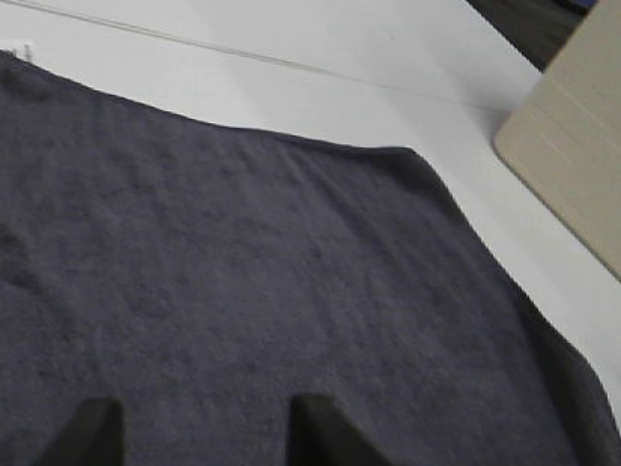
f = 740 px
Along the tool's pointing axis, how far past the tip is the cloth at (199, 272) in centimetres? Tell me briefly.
20.4 cm along the approach axis.
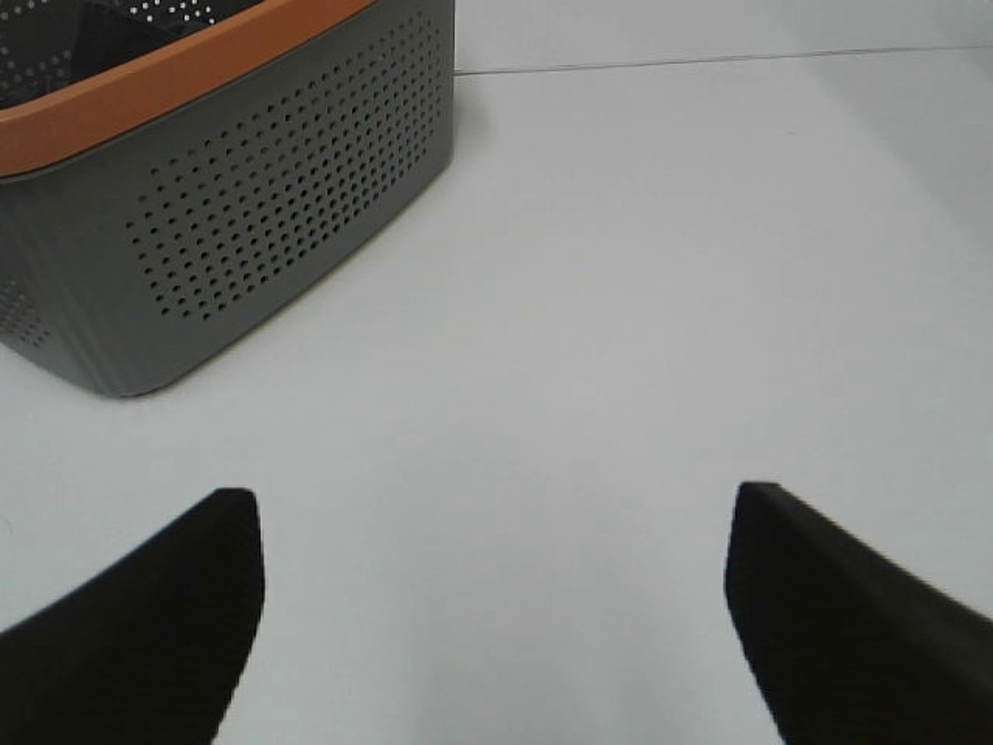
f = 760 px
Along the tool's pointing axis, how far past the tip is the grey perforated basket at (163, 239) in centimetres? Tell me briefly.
28.8 cm along the approach axis.
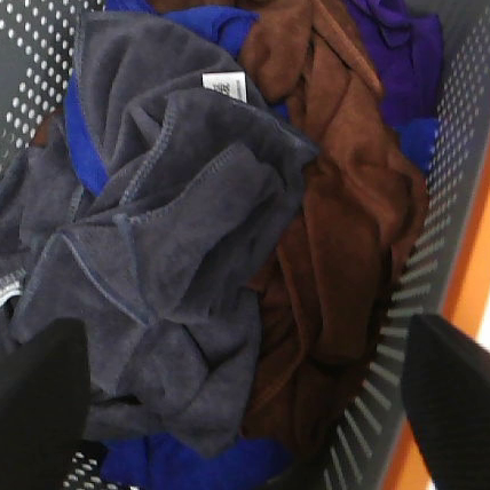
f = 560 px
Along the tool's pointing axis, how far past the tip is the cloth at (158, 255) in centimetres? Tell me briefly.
14.8 cm along the approach axis.
